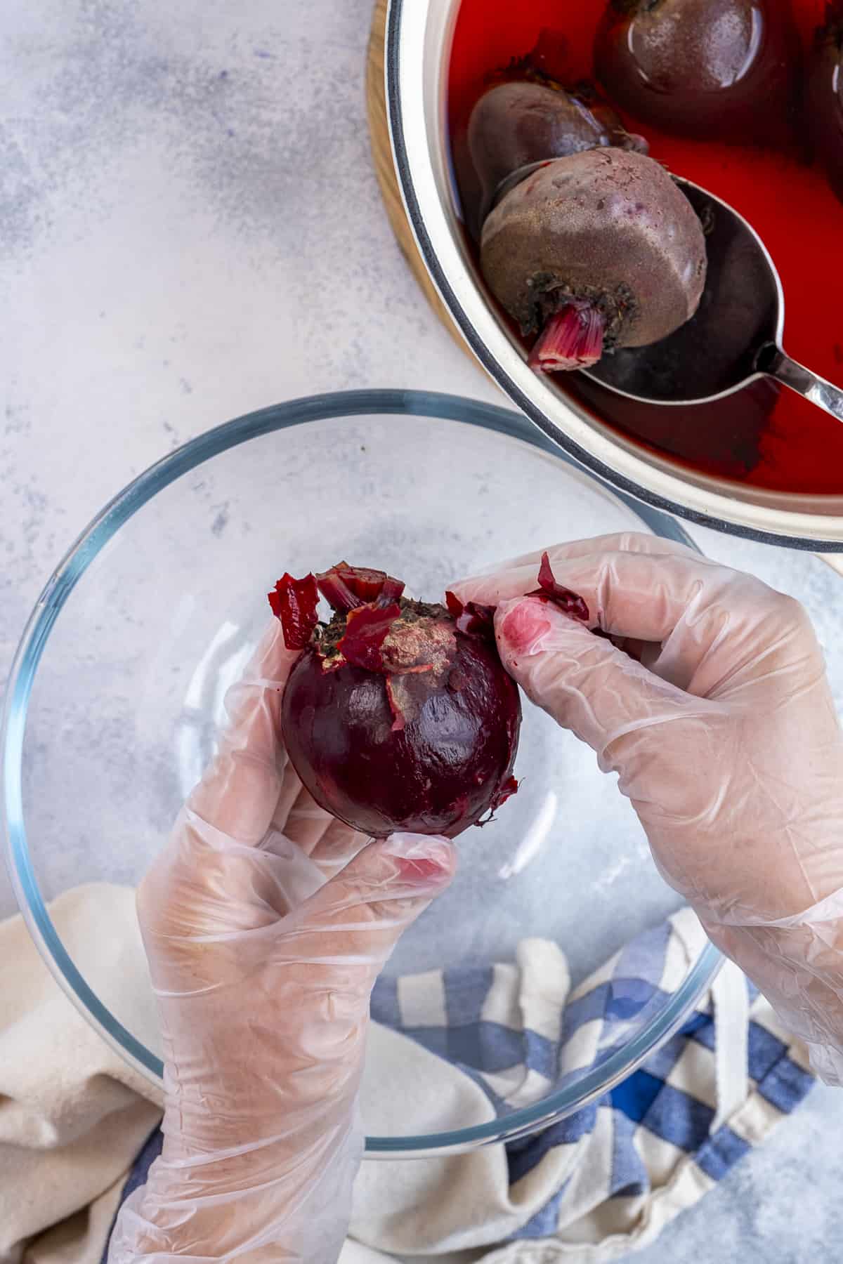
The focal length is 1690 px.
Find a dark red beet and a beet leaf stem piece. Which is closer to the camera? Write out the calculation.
Dark red beet: pixel (400, 711), depth ≈ 44.2 cm
Beet leaf stem piece: pixel (569, 340), depth ≈ 51.5 cm
Compare the depths: 44.2 < 51.5
Closer: dark red beet
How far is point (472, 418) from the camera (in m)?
0.550
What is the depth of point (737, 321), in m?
0.563
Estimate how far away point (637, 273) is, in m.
0.509
